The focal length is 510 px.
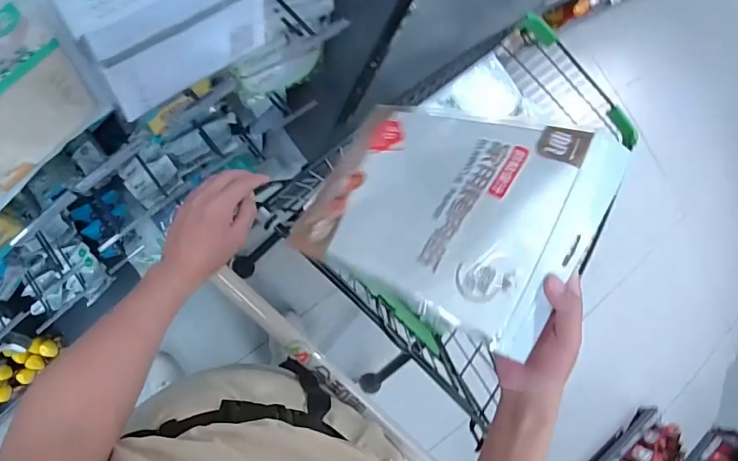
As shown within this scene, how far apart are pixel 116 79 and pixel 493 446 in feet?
1.627

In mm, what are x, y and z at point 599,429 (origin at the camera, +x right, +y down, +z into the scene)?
(923, 712, 1727)

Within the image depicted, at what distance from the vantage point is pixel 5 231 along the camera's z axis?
0.654m

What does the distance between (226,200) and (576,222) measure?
353 mm

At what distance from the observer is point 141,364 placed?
0.398 m

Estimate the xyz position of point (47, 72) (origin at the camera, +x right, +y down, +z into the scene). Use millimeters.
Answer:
(-286, -166, 390)

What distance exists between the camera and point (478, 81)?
110.4 cm

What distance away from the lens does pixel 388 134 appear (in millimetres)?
522

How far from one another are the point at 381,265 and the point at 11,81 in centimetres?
36.5

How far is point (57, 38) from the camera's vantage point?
0.363 meters

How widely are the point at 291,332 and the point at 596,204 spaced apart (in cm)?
38.0

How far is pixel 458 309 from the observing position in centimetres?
38.7

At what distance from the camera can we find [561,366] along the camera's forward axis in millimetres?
393

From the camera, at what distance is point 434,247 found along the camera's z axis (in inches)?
15.90

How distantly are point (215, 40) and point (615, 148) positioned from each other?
1.269 ft

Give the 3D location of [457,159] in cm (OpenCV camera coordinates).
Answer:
(7.9, -6.5, 44.8)

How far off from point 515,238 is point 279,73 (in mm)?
577

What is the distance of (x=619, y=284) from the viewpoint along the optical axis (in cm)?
185.4
